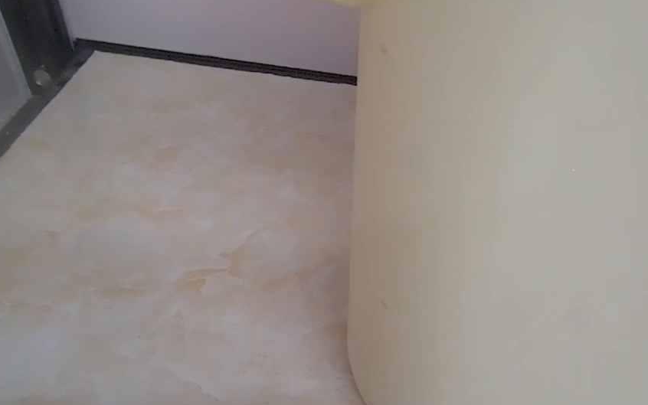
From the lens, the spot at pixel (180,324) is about 25.0 cm away.
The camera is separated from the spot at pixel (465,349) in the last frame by 14.9 cm.
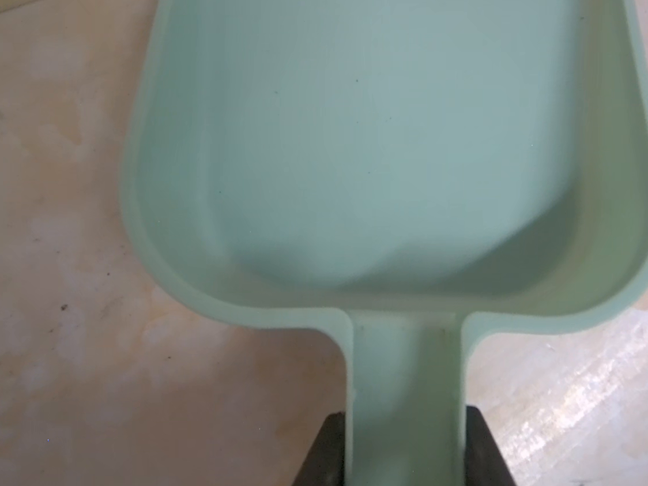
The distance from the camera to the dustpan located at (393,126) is 12.0 cm.
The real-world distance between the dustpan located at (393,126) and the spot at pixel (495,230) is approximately 4.5 cm.
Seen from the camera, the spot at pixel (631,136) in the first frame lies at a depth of 9.3 cm.
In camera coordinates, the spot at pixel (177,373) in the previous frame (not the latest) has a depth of 23.0 cm.
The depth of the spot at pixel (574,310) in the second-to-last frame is 12.3 cm.
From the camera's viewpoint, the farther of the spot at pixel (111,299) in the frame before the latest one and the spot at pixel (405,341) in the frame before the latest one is the spot at pixel (111,299) in the frame before the latest one.
